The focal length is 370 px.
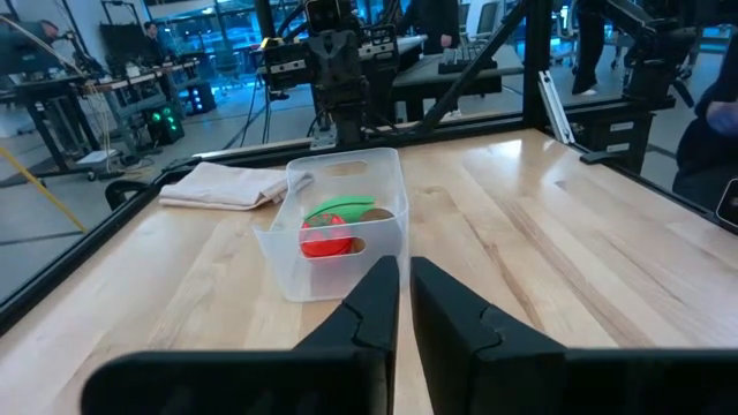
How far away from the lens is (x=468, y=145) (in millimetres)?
690

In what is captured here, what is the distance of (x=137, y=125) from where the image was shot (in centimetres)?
405.4

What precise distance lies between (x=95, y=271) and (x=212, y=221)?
0.15 m

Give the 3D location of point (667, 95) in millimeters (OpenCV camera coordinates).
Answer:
(590, -233, 738)

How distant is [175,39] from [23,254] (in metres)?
2.88

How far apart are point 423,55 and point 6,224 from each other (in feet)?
11.79

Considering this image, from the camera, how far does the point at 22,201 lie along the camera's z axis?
11.318ft

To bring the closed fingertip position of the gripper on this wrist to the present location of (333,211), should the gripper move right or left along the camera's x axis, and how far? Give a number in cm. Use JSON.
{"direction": "left", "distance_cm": 5.2}

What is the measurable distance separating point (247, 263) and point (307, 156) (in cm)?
34.6

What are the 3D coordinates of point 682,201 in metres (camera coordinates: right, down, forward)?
(0.356, -0.012, 0.424)

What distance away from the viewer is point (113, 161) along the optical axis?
12.546 feet

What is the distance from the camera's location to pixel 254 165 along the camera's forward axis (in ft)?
2.45

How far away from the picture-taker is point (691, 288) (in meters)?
0.30

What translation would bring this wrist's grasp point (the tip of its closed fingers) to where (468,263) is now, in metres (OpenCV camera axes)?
(0.087, 0.033, 0.265)

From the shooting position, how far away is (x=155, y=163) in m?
3.67

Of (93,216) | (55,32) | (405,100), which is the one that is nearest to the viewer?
(405,100)

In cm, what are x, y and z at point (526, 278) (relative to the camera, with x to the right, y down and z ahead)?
(14.2, 6.1, 34.1)

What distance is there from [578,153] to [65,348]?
2.284ft

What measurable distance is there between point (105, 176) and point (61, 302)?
402.0 centimetres

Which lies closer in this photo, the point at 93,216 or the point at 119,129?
the point at 93,216

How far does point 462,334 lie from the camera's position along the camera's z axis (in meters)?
0.06

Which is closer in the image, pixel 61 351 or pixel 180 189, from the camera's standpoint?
pixel 61 351

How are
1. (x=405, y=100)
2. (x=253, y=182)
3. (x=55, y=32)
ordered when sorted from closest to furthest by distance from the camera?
(x=253, y=182) → (x=405, y=100) → (x=55, y=32)

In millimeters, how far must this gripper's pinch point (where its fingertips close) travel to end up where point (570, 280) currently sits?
280

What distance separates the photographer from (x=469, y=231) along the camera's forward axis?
0.43m

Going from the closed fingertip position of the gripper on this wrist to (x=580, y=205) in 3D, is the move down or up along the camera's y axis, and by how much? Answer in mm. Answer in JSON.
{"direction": "up", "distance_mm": 26}

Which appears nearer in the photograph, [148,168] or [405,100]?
[405,100]
